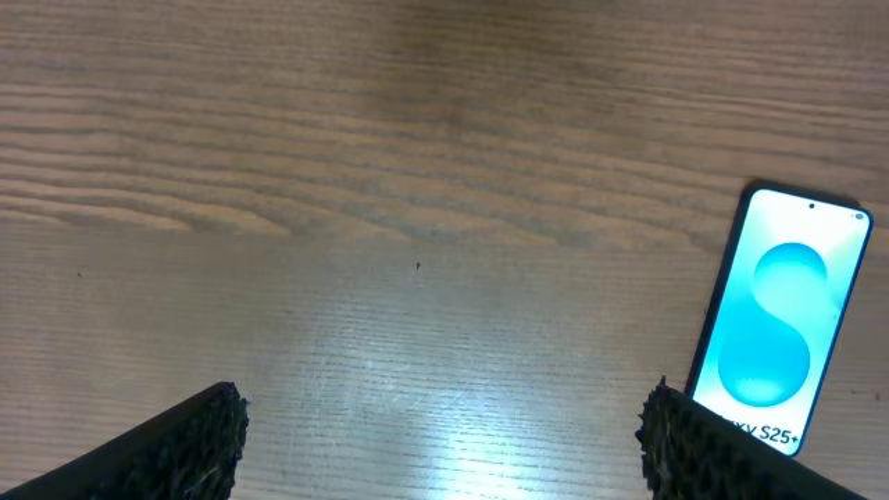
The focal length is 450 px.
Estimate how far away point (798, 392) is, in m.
0.273
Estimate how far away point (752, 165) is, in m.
0.268
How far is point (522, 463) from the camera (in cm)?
28.6
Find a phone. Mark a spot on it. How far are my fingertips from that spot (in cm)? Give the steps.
Where the fingertips would meet: pixel (443, 410), depth: about 9.5 cm
Phone: pixel (800, 228), depth: about 26.3 cm
Forward = object depth - fingertip depth = 26.3 - 9.5 = 16.8 cm
Right of the fingertips: about 20.9 cm
Down from the fingertips: about -4.7 cm
Total distance = sqrt(forward^2 + right^2 + down^2) = sqrt(16.8^2 + 20.9^2 + (-4.7)^2) = 27.2 cm
